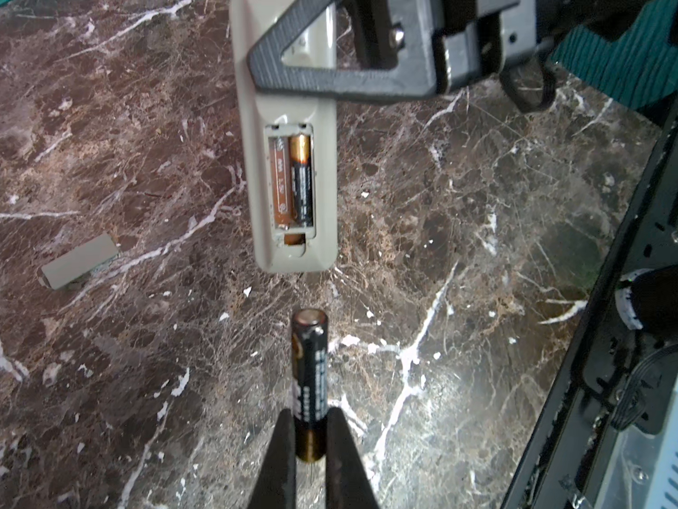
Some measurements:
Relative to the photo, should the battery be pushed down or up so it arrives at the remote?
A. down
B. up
B

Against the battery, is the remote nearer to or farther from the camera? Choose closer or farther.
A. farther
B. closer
A

